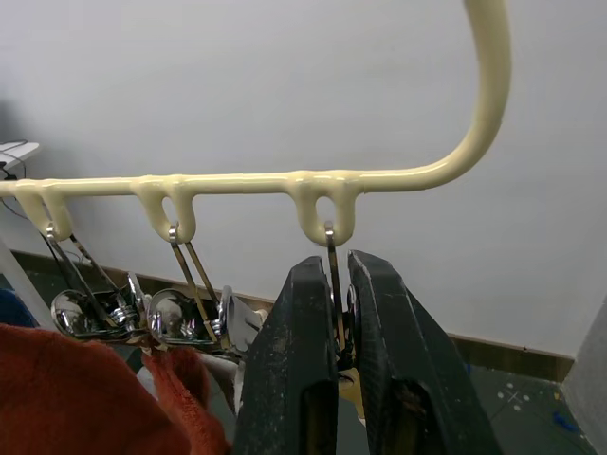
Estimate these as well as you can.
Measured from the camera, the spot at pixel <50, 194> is 0.118 meters away.
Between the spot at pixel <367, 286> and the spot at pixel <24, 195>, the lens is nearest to the spot at pixel <367, 286>.
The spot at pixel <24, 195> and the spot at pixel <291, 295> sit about 0.103 meters from each other.
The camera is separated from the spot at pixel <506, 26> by 0.069 meters.
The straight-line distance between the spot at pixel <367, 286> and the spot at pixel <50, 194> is 0.105 meters.
